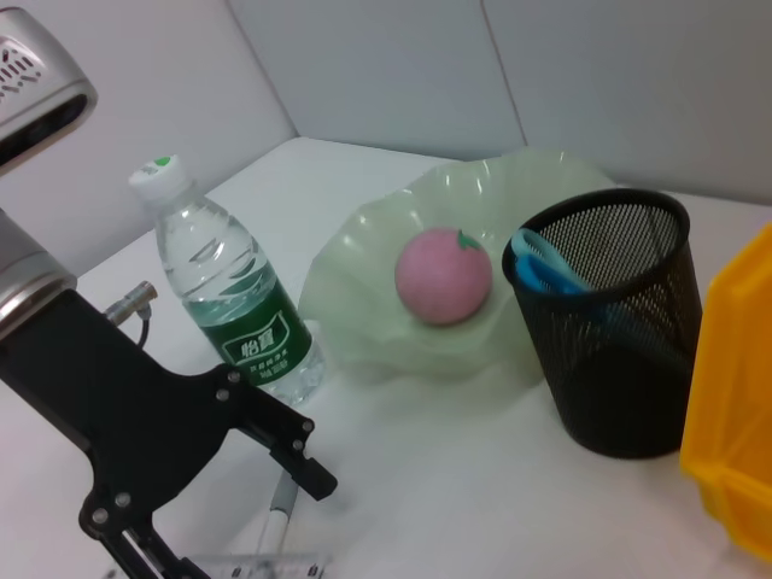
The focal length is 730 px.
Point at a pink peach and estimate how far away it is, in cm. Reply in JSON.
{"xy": [443, 275], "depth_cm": 46.1}
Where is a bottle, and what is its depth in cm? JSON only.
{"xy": [230, 291], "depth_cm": 43.6}
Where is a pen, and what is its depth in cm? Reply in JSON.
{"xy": [280, 518], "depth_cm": 39.8}
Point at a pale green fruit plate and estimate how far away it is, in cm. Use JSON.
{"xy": [363, 241], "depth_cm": 54.1}
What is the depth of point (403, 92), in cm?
70.3
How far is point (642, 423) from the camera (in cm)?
34.0
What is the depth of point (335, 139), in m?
0.864
